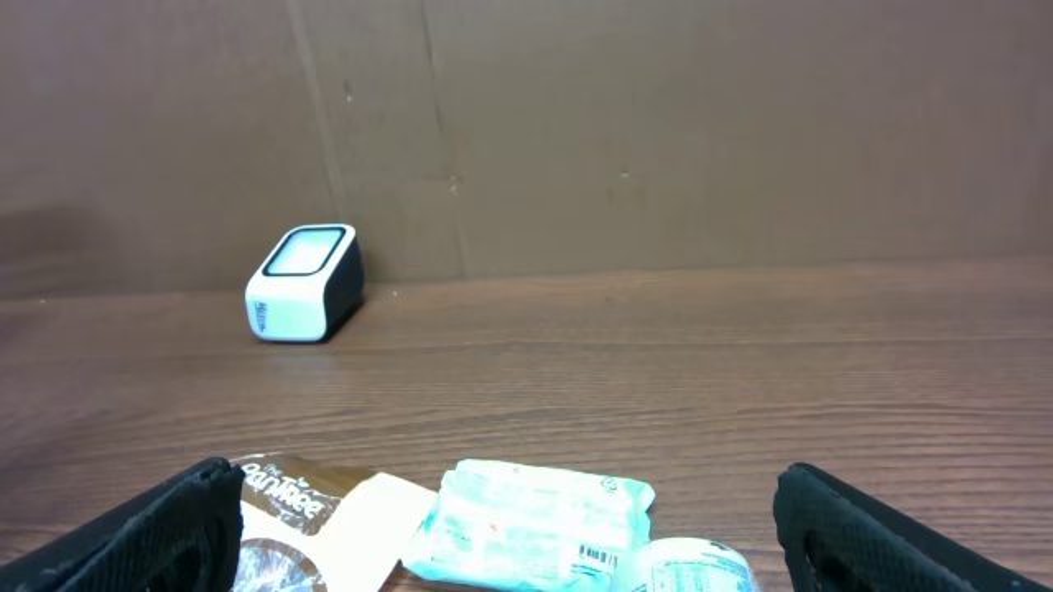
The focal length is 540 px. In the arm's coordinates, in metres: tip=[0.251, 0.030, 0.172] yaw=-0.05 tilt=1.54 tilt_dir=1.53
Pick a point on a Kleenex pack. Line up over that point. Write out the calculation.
Kleenex pack: pixel (532, 527)
Going straight down, the gripper lands: below the picture
Offset right in the picture ≈ -0.012 m
Offset up in the picture ≈ 0.129 m
Picture right, in the arm's axes = (cos(yaw), sin(yaw)) = (cos(-0.05), sin(-0.05)) = (0.999, -0.050)
Picture up, in the arm's axes = (-sin(yaw), cos(yaw)) = (0.050, 0.999)
Move = offset right · picture right + offset up · picture up = -0.012 · (0.999, -0.050) + 0.129 · (0.050, 0.999) = (-0.006, 0.129) m
Goal = tip + move = (0.251, 0.030) + (-0.006, 0.129) = (0.245, 0.159) m
Length of the move = √((-0.006)² + 0.129²) = 0.129 m
Lined up before moving (within 0.02 m)? 0.129 ≥ 0.02, so no
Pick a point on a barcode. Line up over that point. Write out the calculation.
Barcode: pixel (586, 551)
Going straight down, the gripper lands: below the picture
Offset right in the picture ≈ 0.015 m
Offset up in the picture ≈ 0.112 m
Picture right, in the arm's axes = (cos(yaw), sin(yaw)) = (cos(-0.05), sin(-0.05)) = (0.999, -0.050)
Picture up, in the arm's axes = (-sin(yaw), cos(yaw)) = (0.050, 0.999)
Move = offset right · picture right + offset up · picture up = 0.015 · (0.999, -0.050) + 0.112 · (0.050, 0.999) = (0.021, 0.111) m
Goal = tip + move = (0.251, 0.030) + (0.021, 0.111) = (0.272, 0.141) m
Length of the move = √(0.021² + 0.111²) = 0.113 m
Lined up before moving (within 0.02 m)? 0.113 ≥ 0.02, so no
